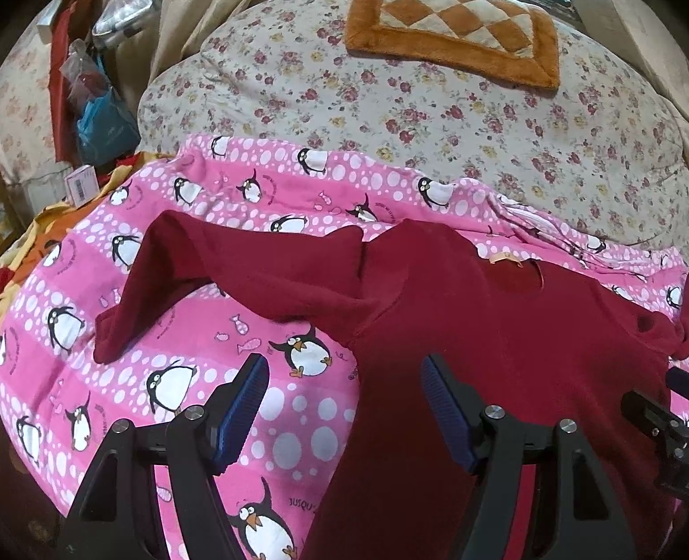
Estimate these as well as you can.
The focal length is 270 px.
farther from viewpoint pixel (411,278) vs pixel (410,107):
pixel (410,107)
range to pixel (475,364):
18 cm
pixel (454,357) camera range:
19 cm
pixel (298,261) z distance from camera:
23 cm
spatial distance pixel (454,357) to pixel (411,278):
10 cm
